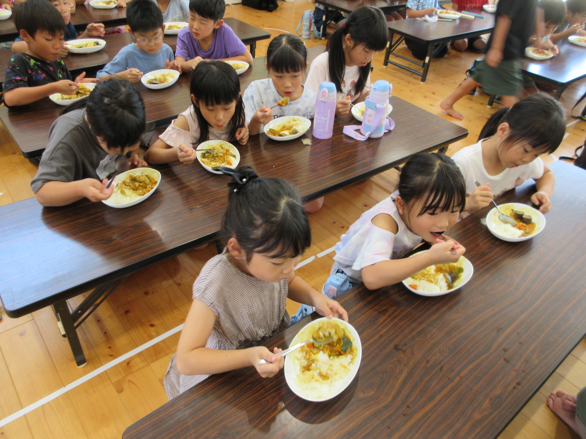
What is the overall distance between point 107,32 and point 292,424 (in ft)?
13.3

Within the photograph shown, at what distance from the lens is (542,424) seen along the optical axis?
154cm

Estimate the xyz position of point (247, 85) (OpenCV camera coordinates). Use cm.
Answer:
(-32, -93, 246)

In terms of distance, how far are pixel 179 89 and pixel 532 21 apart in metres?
2.89

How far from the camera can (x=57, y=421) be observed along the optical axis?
4.73 feet

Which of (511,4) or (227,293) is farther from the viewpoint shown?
(511,4)

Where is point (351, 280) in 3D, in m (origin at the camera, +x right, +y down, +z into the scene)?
(0.23, 0.24, 1.40)

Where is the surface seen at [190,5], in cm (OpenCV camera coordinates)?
(-70, -147, 241)

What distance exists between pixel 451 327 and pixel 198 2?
2.45m

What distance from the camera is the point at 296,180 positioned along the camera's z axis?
5.22ft

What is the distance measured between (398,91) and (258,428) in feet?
13.8

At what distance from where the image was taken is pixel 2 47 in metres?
2.87

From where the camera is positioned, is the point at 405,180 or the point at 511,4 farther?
the point at 511,4

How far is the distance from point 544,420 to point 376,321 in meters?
1.17

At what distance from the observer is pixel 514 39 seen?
296 cm

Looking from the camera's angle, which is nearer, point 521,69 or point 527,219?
point 527,219

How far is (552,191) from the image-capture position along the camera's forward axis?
159 cm

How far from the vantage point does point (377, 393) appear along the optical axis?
86 cm

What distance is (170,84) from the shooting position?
2324 millimetres

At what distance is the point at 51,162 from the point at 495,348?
1.65 m

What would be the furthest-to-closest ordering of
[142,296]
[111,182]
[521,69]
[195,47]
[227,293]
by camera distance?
[521,69] → [195,47] → [142,296] → [111,182] → [227,293]

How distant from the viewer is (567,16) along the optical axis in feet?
14.2

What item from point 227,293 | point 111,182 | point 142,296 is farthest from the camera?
point 142,296
